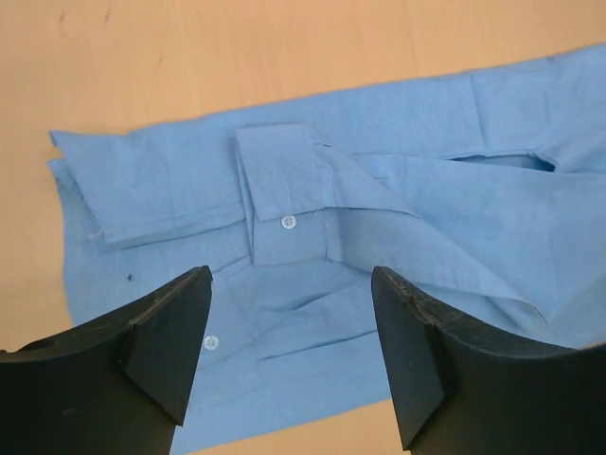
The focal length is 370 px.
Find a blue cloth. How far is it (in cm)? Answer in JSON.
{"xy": [461, 182], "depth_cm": 31.3}
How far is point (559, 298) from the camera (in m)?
0.320
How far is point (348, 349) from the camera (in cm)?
30.1
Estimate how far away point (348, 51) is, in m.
0.313
